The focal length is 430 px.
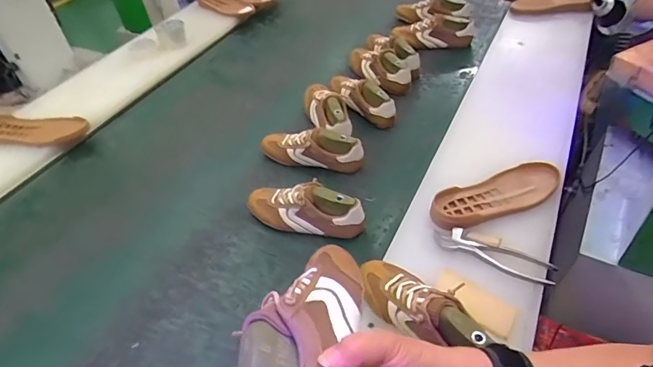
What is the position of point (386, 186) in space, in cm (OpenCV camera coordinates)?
(13.2, 0.7, 94.9)

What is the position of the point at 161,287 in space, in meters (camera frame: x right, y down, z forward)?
(-0.303, 0.191, 0.794)

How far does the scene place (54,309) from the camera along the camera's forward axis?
760 mm

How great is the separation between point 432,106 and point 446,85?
0.101 meters

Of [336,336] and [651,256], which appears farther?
[651,256]

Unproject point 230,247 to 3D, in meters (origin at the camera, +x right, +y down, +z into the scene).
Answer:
(-0.188, 0.125, 0.850)

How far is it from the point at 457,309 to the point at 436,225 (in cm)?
22.5

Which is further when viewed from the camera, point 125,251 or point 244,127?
point 244,127

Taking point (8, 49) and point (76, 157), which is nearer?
point (76, 157)

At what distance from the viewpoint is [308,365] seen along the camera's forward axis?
330mm

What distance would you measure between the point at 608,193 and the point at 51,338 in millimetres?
1116

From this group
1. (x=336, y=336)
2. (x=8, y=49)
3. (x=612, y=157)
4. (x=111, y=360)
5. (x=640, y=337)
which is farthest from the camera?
(x=8, y=49)

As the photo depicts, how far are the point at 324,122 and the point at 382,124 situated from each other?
144 millimetres

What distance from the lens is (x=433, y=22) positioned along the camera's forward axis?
1.330 m

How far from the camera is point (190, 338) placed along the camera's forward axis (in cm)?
71.6

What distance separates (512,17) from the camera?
1288 millimetres

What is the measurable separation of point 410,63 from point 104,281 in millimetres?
910

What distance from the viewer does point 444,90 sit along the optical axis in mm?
1170

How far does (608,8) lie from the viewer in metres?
0.676

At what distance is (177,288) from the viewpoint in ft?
2.588

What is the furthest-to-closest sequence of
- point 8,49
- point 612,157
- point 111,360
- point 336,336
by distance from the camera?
point 8,49
point 612,157
point 111,360
point 336,336

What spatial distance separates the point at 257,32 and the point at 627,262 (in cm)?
135.2

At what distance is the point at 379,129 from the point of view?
42.44 inches
